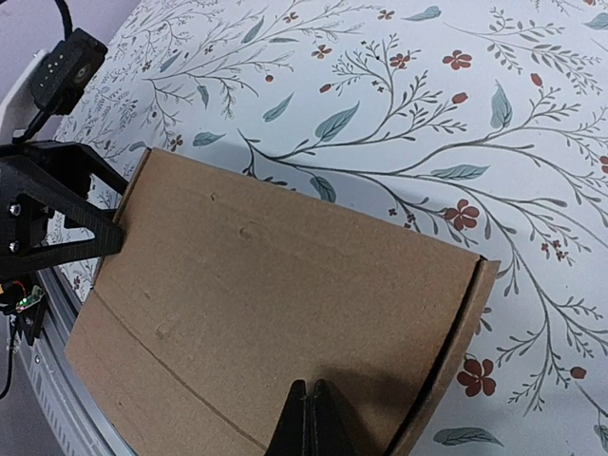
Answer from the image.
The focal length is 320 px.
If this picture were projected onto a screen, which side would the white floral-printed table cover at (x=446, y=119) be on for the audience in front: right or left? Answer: right
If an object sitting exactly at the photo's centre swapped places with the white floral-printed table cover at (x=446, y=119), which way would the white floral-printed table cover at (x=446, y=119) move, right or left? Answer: left
